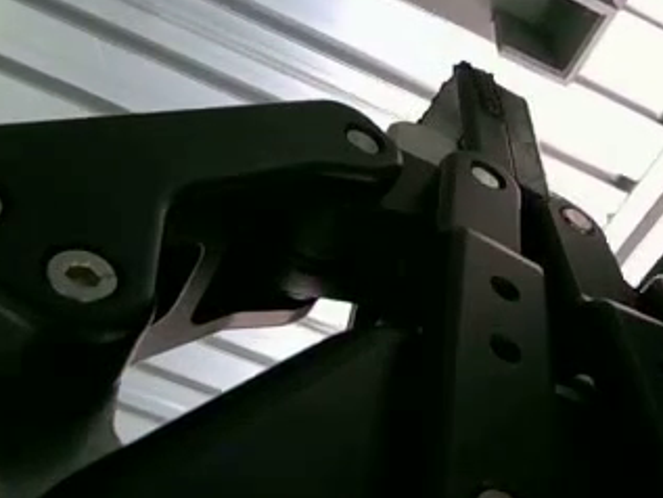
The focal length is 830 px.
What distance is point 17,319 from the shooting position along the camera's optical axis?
74 mm

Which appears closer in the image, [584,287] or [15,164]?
[15,164]

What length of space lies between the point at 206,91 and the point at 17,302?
0.331 m

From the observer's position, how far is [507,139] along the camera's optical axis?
142 millimetres

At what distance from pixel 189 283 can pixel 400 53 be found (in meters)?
0.284

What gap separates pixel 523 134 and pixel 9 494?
0.338 feet

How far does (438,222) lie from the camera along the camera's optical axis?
0.110m

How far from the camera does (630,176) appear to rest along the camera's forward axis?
0.392 m

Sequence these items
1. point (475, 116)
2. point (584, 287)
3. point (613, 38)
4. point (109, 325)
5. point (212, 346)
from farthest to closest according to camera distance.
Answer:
1. point (212, 346)
2. point (613, 38)
3. point (475, 116)
4. point (584, 287)
5. point (109, 325)

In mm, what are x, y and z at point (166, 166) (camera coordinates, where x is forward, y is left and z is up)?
(97, 19, 10)

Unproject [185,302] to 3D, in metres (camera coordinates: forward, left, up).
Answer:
(0.105, 0.018, -0.006)

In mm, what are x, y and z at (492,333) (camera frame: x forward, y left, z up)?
(88, -17, -9)

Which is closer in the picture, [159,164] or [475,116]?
[159,164]

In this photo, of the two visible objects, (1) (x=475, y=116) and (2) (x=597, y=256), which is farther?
(1) (x=475, y=116)

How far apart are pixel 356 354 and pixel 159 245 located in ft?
0.076

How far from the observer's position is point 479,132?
0.453 ft

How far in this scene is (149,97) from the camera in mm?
401

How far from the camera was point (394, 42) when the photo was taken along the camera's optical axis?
0.366 meters

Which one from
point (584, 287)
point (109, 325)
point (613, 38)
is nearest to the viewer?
point (109, 325)

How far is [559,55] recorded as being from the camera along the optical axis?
32.6cm

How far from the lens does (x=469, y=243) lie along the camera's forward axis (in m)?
0.100

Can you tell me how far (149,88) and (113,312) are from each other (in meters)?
0.336

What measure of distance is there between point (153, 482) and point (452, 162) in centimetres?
7.0
